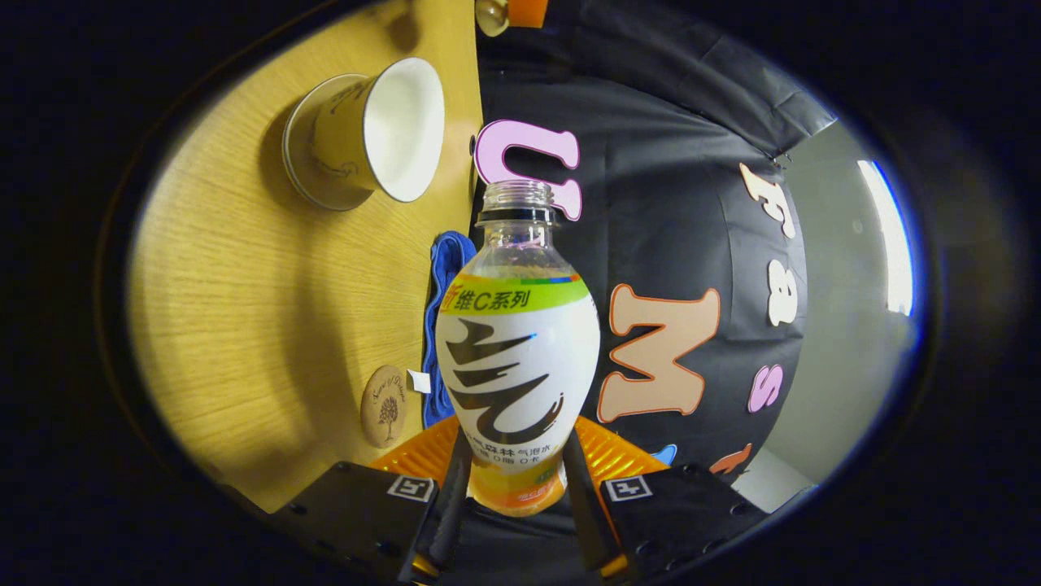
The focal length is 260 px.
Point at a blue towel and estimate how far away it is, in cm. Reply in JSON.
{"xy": [453, 251], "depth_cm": 43.9}
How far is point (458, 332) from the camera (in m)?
0.078
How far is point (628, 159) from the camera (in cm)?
55.1
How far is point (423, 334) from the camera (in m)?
0.385
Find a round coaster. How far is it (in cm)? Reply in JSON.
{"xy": [385, 389], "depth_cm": 24.9}
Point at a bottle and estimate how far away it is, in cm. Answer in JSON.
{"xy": [518, 326], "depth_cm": 7.4}
